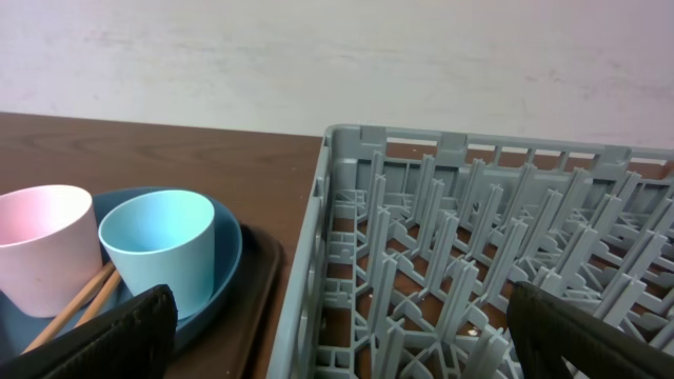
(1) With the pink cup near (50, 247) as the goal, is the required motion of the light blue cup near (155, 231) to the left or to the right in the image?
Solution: left
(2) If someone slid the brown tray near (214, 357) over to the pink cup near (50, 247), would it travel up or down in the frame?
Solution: up
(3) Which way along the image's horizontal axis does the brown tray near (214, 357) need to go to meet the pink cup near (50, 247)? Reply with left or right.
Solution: left
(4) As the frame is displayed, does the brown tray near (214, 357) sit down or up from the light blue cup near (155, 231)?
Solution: down
